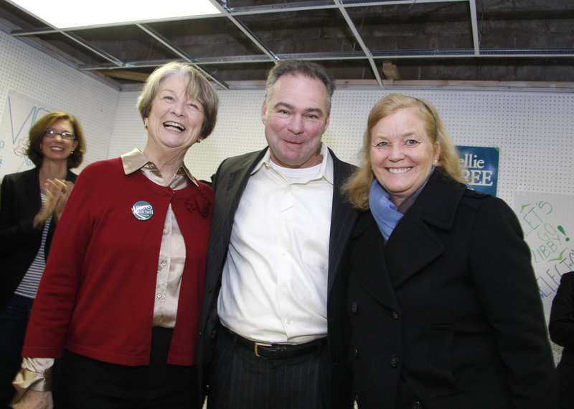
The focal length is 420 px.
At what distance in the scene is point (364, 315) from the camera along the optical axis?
1451 millimetres

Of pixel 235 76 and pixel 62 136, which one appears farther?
pixel 235 76

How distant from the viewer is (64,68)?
4434 millimetres

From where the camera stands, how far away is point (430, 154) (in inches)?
58.5

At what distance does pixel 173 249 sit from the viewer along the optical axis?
1.57m

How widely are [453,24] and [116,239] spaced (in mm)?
3805

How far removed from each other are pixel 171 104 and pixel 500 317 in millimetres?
1421

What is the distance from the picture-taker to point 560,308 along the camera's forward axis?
3.15m

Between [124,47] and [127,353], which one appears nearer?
[127,353]

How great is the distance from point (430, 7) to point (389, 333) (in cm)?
358

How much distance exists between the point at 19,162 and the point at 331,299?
12.0 feet

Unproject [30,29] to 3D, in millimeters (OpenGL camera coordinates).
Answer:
(-2303, 1565, -3754)

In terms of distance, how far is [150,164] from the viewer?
1.66 meters

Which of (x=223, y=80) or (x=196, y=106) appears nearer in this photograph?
(x=196, y=106)

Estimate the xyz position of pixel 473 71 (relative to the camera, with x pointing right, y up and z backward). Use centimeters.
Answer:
(182, 129, -407)

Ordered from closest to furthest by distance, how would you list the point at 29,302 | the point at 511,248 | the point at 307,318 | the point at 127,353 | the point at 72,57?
the point at 511,248 < the point at 127,353 < the point at 307,318 < the point at 29,302 < the point at 72,57

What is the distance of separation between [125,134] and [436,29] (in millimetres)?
3646

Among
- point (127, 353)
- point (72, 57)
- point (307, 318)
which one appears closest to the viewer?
point (127, 353)

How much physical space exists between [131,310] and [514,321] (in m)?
1.21

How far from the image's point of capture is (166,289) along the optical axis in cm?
153

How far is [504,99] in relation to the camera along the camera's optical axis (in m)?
3.82

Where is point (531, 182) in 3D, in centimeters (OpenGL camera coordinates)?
(215, 20, -369)

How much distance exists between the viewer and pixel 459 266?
4.13 ft
